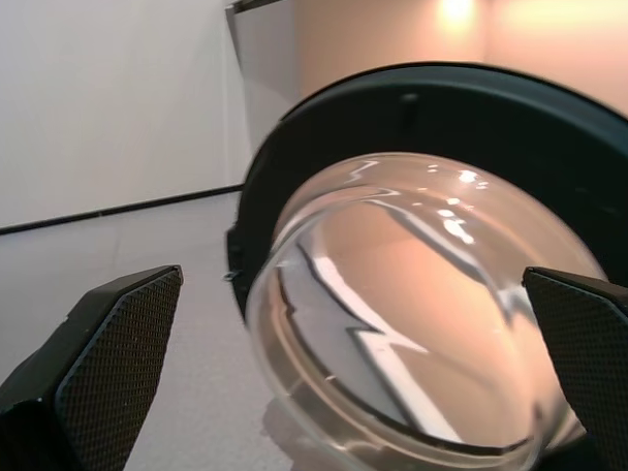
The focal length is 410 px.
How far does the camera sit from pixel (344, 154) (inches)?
12.5 inches from the camera.
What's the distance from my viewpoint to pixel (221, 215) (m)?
1.634 metres from the camera.
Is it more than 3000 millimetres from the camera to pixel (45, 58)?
No.
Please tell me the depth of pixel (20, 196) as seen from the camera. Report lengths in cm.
158.6 centimetres from the camera.
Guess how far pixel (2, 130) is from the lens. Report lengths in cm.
146.4 centimetres from the camera.
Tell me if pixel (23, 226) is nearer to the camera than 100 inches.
Yes.
